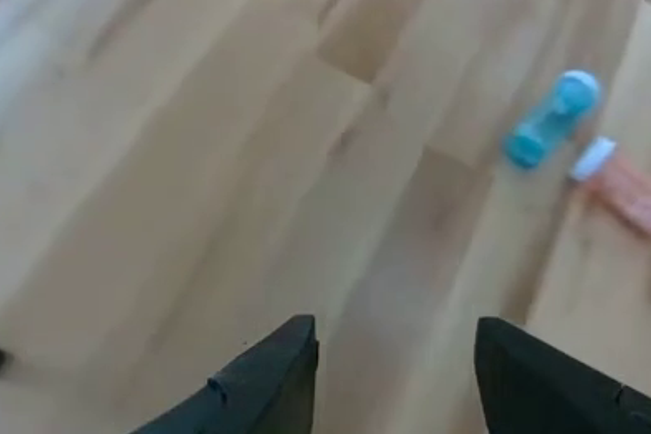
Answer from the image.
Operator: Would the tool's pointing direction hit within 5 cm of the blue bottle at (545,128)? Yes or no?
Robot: no
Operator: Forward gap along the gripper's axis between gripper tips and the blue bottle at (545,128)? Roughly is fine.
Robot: 0.21 m
